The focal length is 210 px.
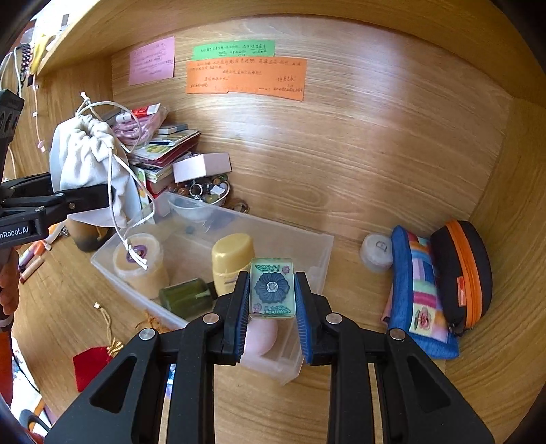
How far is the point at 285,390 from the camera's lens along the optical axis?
0.17 metres

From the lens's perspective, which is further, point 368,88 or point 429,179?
point 429,179

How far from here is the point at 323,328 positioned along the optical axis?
0.07 metres

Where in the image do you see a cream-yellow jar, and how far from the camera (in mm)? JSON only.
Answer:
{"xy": [149, 280], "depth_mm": 202}

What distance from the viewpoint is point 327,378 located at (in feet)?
0.59

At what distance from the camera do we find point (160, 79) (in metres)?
0.29

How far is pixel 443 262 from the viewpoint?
0.658 feet

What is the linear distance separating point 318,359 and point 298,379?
0.16 m

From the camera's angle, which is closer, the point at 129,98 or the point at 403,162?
the point at 403,162

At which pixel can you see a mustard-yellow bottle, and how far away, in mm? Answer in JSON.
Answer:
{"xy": [232, 256], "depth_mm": 176}

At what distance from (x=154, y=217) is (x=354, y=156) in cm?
30.8

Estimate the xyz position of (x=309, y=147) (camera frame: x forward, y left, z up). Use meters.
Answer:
(0.292, -0.058, 0.117)

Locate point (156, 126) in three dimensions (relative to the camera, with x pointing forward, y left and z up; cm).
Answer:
(28.6, 19.0, 16.7)

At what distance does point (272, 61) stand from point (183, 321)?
0.33m

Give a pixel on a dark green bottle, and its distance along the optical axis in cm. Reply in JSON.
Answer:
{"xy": [186, 297], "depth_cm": 20.4}

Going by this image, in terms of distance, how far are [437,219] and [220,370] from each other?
14.72 inches

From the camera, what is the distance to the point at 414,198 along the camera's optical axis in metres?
0.27

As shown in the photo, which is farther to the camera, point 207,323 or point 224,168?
point 224,168

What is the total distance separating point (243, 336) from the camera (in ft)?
0.25

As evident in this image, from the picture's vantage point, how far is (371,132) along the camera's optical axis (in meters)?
0.24
